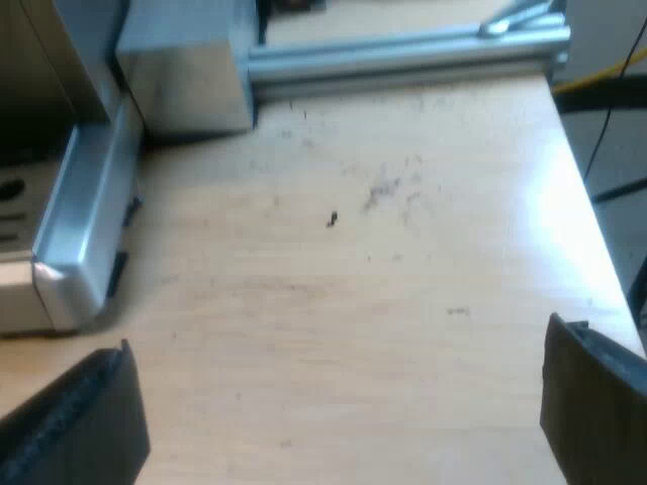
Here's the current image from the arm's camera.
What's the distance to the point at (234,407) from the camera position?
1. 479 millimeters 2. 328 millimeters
2. 328 millimeters
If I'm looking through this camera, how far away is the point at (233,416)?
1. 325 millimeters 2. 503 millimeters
1. 325 millimeters
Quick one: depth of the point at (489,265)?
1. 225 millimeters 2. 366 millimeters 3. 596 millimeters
2. 366 millimeters
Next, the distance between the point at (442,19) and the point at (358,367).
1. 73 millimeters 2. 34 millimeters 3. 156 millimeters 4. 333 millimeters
4. 333 millimeters
